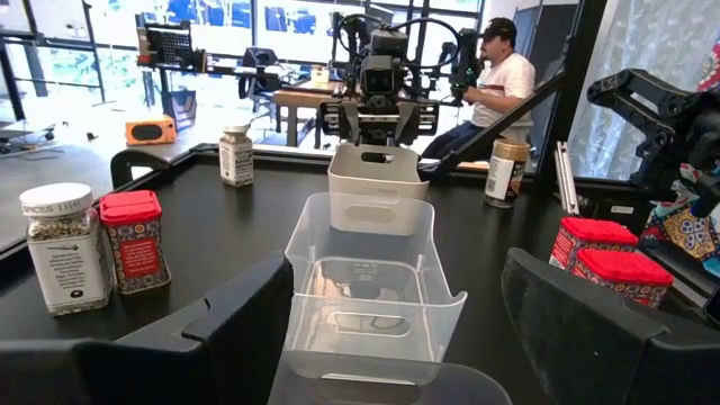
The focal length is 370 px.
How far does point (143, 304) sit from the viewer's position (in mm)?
347

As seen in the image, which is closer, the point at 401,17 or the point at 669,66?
the point at 401,17

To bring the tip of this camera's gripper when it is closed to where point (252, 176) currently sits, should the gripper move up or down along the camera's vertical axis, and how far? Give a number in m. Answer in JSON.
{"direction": "up", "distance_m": 0.077}

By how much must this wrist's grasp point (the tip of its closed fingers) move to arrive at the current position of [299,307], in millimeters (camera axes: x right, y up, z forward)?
(-55, -52, 149)

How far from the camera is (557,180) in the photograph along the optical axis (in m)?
0.74

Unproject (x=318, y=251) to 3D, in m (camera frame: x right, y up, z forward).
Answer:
(-0.051, -0.051, 0.422)

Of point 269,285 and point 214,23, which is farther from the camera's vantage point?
point 214,23

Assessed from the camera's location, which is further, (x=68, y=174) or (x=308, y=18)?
(x=308, y=18)

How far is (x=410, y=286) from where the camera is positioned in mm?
378

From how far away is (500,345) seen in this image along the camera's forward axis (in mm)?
338

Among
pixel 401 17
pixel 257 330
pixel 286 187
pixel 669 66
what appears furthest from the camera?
pixel 669 66

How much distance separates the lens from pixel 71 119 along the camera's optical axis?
132.80 inches

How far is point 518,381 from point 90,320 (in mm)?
375

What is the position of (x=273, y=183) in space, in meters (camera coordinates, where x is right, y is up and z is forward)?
(-0.160, 0.041, 0.654)

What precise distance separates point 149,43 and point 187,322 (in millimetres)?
3545

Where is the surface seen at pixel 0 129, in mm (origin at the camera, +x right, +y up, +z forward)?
(-3012, 641, 3003)

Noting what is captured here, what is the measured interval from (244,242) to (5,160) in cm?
335.6

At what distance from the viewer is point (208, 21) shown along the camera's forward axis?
3.13 meters

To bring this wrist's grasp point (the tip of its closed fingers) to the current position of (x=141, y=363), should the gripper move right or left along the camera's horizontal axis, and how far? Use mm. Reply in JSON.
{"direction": "left", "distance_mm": 36}

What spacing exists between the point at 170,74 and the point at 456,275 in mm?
3388

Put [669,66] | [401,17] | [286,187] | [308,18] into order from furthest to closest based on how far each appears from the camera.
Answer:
[308,18], [669,66], [286,187], [401,17]

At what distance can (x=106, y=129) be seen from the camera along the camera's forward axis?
3347mm

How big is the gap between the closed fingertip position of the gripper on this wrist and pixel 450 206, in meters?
0.54

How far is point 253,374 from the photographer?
0.248 feet

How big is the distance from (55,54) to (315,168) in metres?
3.92

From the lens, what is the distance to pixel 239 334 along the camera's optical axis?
68mm

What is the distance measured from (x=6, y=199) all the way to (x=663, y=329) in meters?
2.97
